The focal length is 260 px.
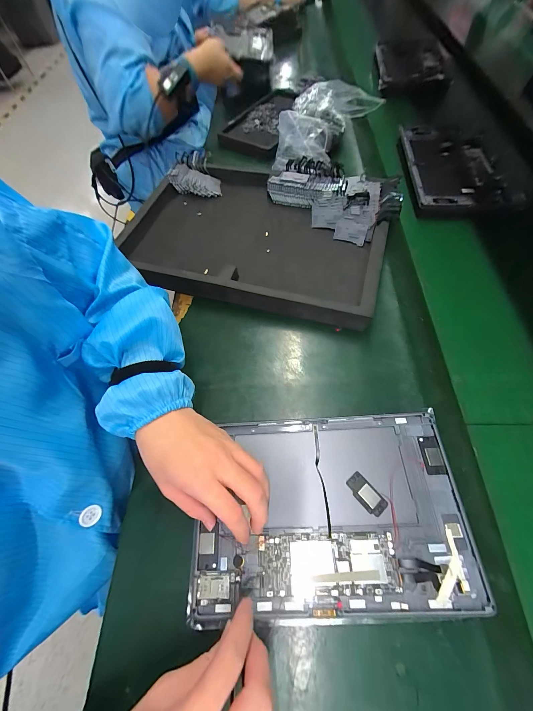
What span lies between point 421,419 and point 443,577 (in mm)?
137

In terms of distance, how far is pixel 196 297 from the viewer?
42.4 cm

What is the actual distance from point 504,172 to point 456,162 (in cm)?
8.8

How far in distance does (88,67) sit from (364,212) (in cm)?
68.0

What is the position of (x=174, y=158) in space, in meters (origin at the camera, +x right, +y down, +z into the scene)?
(-0.266, -0.566, 0.744)

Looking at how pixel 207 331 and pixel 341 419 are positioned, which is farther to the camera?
pixel 207 331

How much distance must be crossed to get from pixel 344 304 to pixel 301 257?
0.118 m

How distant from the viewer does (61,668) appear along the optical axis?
2.342 ft

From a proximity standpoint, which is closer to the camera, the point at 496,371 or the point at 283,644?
the point at 283,644

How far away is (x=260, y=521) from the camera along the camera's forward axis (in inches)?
9.23

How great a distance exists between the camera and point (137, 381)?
0.240m

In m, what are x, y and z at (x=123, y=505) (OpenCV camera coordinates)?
(-0.178, 0.187, 0.323)

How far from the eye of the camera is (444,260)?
41.4 centimetres

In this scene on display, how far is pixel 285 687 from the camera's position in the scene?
22.2 cm

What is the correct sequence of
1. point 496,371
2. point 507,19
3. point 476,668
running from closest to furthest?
point 476,668 → point 496,371 → point 507,19

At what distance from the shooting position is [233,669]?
16.7 cm

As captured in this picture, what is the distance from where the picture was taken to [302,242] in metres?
0.436

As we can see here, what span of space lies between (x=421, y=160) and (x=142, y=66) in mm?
597

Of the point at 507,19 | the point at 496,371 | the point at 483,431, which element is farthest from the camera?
the point at 507,19

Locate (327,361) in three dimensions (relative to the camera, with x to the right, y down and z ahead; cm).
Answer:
(8.3, 0.8, 35.5)

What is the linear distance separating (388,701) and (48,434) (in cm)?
35.7

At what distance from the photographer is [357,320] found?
35.2 cm
